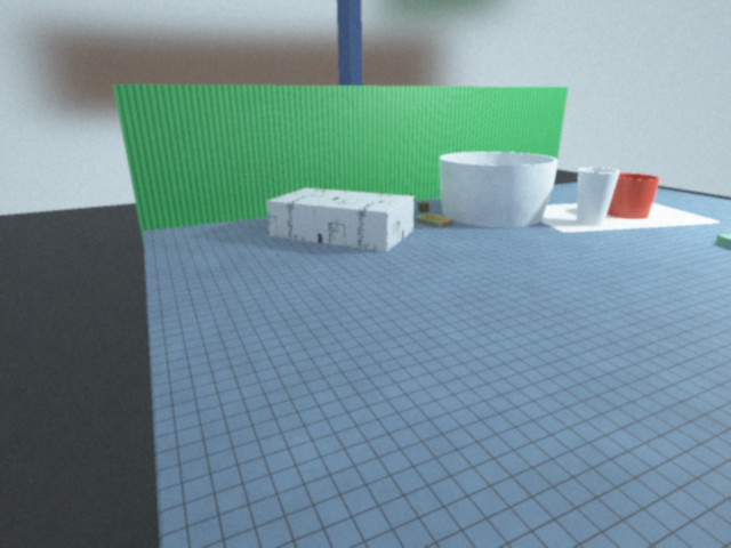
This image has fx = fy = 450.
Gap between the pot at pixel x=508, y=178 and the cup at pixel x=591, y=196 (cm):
4.0 centimeters
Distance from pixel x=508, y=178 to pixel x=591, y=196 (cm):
16.5 centimeters
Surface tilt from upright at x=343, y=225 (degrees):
0 deg
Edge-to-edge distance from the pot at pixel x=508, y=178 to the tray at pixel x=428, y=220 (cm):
1.7 centimeters
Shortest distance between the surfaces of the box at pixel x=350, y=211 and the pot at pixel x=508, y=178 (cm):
10.3 centimeters
